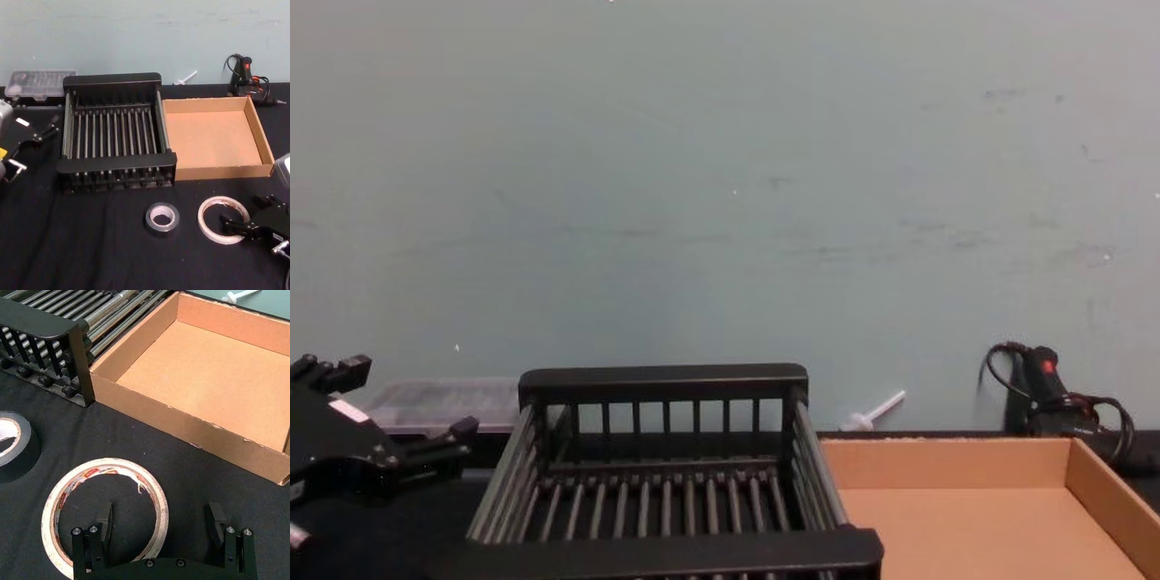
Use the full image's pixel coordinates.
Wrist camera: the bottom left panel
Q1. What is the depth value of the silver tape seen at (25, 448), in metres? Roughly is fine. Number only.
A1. 0.19

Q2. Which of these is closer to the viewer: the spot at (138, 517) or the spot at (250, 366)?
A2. spot at (138, 517)

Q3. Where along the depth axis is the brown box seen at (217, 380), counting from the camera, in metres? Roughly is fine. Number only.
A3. 0.28

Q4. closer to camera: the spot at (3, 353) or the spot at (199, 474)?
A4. spot at (199, 474)

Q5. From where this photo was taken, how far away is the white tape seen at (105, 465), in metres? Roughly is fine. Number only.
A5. 0.20

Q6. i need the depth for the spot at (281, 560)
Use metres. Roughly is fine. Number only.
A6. 0.16

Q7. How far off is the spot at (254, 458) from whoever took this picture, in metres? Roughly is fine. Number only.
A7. 0.19

